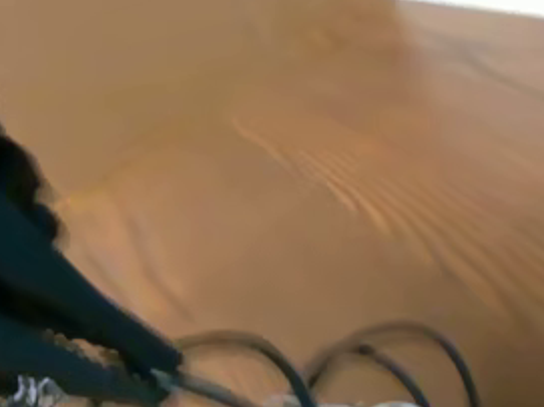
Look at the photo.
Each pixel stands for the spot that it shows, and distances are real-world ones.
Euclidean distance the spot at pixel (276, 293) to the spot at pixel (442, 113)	0.269 metres
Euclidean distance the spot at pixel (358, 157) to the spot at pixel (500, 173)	0.178 metres
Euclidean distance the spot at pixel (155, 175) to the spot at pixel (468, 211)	0.510 metres
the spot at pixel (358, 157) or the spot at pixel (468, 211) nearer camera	the spot at pixel (468, 211)
